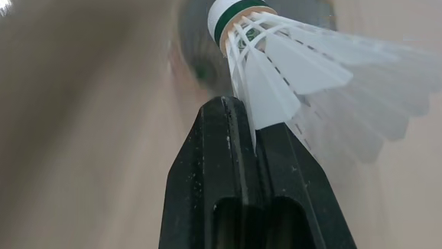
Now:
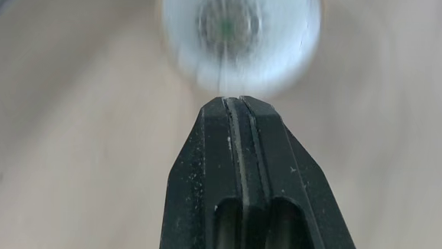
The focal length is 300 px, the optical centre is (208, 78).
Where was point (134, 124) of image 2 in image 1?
[139, 168]
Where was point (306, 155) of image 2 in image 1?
on the gripper
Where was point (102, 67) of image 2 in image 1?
[86, 114]
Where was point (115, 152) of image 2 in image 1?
[129, 205]
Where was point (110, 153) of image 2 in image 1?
[123, 209]
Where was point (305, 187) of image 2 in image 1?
on the gripper
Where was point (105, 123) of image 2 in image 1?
[108, 176]
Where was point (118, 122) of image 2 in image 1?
[121, 171]
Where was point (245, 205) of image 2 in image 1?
on the gripper
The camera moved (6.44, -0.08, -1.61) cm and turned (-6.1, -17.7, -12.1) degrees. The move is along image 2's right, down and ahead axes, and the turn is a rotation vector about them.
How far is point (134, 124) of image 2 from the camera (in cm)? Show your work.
Match in image 1: (139, 168)
Lens distortion: small
Without the rotation = (139, 168) rotated by (6.1, 17.7, 12.1) degrees = (220, 126)
Parallax in x = 220 − 134 = 86 px
Pixels from centre = 220 − 208 = 12 px
Depth = (focal length × move right − pixels from centre × move ahead) ÷ parallax = (300 × 6.44 − 12 × (-1.61)) ÷ 86 = (1932 − (-19.32)) ÷ 86 = 1951.32 ÷ 86 = 22.7 cm
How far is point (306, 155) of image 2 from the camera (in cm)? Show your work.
Match in image 1: it moves with the camera, so can't triangulate
Estimated depth ≈ 6.8 cm
